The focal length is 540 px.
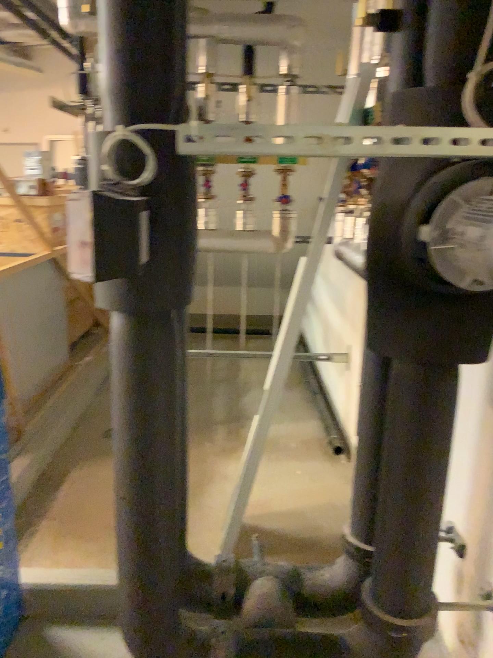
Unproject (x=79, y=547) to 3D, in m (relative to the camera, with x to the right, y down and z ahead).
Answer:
(-0.71, 0.97, 2.33)

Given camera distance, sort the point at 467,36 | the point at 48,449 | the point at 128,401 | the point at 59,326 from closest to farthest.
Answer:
the point at 467,36, the point at 128,401, the point at 48,449, the point at 59,326

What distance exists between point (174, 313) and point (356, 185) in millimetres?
1102

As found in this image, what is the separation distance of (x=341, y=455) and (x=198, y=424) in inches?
37.6

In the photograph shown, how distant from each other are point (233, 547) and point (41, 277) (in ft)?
9.01

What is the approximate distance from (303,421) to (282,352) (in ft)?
5.37

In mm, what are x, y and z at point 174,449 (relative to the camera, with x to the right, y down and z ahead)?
(-167, 302, 1286)

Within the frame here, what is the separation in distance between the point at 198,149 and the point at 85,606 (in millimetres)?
1758

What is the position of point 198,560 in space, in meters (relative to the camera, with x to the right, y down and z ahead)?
(-0.17, 0.85, 1.95)

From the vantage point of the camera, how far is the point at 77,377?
13.1 feet

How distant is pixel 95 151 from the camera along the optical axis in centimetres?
104

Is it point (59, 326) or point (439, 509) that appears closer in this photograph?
point (439, 509)

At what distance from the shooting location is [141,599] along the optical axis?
1.33m

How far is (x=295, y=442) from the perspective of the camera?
3.36m

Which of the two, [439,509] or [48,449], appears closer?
[439,509]

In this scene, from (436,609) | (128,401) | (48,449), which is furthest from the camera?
(48,449)

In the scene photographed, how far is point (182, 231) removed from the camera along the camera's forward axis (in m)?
1.10

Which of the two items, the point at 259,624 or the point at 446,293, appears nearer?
the point at 446,293

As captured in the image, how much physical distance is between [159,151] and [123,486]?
0.73 meters

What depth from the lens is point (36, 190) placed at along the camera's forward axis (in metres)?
4.41

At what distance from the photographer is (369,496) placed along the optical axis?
154cm

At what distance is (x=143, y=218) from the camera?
921mm

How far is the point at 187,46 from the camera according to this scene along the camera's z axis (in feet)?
8.33
